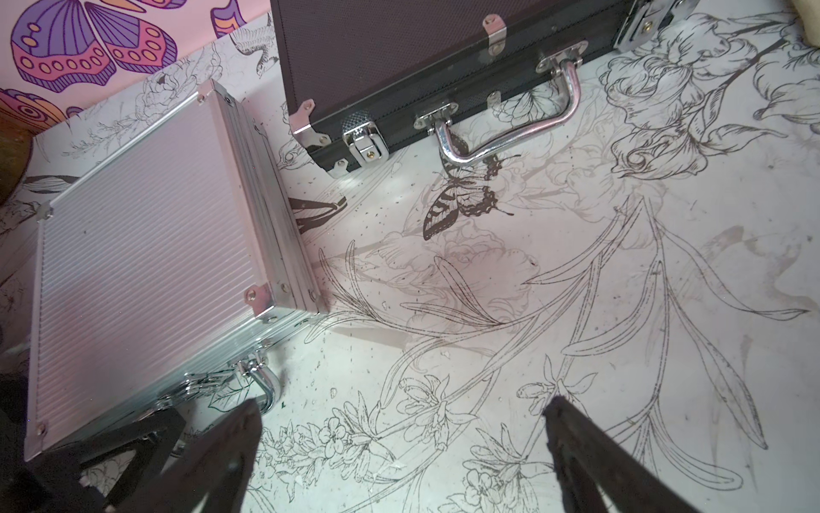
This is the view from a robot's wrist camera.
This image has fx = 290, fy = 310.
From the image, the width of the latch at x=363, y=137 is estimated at 27 mm.
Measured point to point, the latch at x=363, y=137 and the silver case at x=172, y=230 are 160 mm apart.
